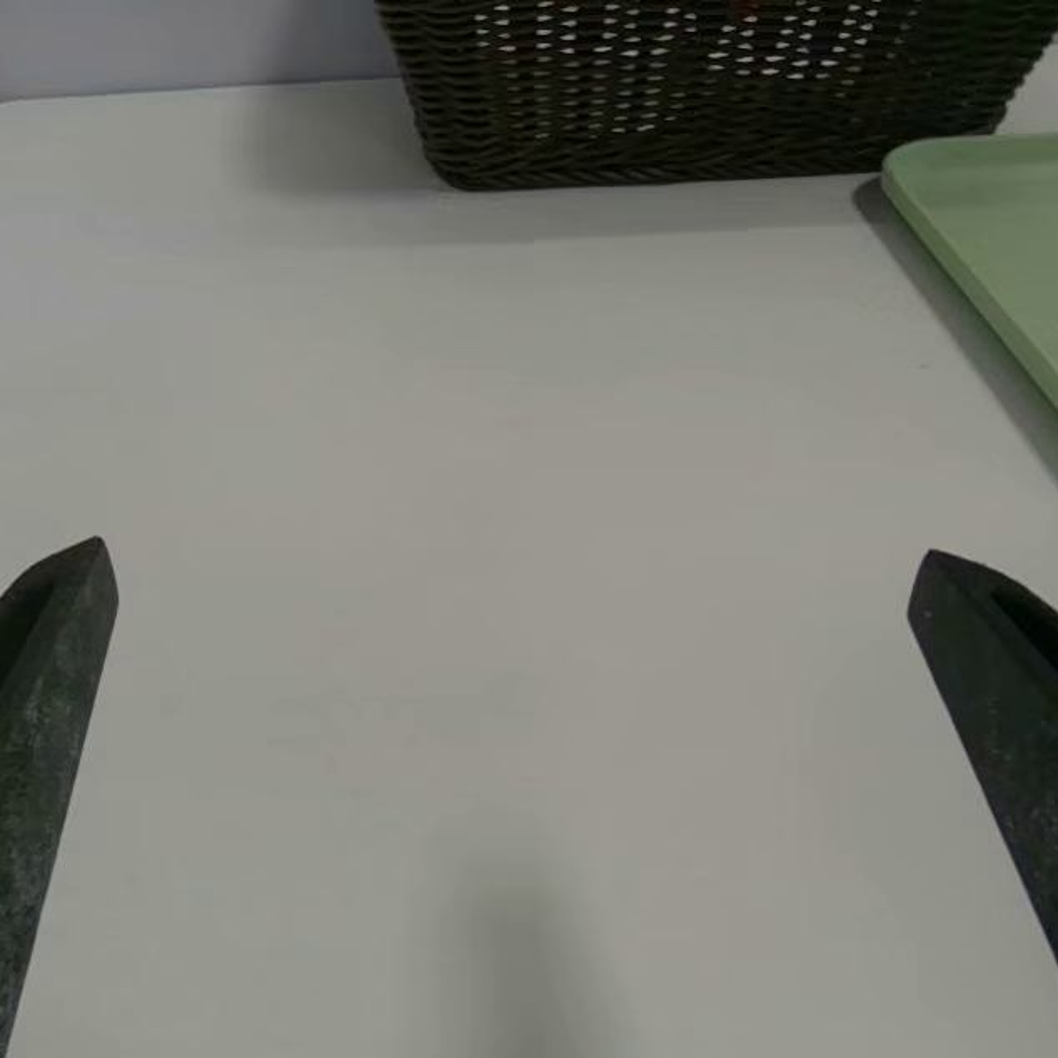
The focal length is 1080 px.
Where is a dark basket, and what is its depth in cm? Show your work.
Position in the image: (571, 89)
Opposite edges: (409, 94), (1012, 94)
Apparent size = 1012 - 409 = 603 px
Physical size ≈ 23.8 cm
Distance from the camera = focal length · physical size / apparent size = 1080 · 23.8 / 603 = 42.6 cm
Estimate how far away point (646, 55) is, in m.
0.40
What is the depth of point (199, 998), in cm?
19.4
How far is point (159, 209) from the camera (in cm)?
46.0
